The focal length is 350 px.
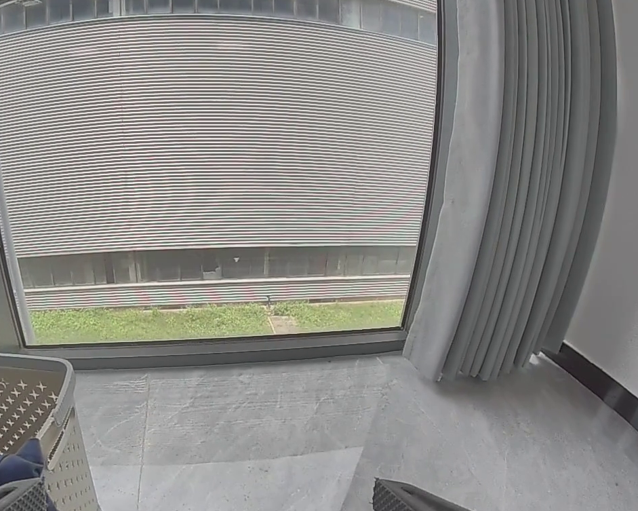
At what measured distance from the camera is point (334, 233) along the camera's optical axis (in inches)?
47.65

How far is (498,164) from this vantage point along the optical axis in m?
0.979

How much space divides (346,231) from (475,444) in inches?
29.58

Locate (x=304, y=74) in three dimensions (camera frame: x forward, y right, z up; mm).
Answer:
(1022, -19, 535)

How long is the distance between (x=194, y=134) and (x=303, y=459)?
35.85 inches

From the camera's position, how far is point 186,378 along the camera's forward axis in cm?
99.1

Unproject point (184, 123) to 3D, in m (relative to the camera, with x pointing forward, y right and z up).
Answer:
(0.930, -0.358, 0.385)

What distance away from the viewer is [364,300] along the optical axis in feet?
4.384

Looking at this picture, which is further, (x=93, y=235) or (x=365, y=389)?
(x=365, y=389)

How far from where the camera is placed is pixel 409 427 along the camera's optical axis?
0.940 meters

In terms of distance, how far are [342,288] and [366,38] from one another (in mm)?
820

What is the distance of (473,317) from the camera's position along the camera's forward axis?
109.3cm

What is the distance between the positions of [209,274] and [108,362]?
440 millimetres

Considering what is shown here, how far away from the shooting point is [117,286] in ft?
3.209

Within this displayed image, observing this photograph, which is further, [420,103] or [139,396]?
[420,103]

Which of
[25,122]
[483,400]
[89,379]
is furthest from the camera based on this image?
[483,400]

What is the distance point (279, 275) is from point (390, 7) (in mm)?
945

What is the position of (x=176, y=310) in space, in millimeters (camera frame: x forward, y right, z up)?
(1076, -457, -176)

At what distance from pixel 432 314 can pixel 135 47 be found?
1.165m

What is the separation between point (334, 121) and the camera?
3.607 feet

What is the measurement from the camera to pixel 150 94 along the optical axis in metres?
0.871

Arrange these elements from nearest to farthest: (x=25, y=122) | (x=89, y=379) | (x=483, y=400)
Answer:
(x=25, y=122) → (x=89, y=379) → (x=483, y=400)

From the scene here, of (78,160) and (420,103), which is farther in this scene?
(420,103)
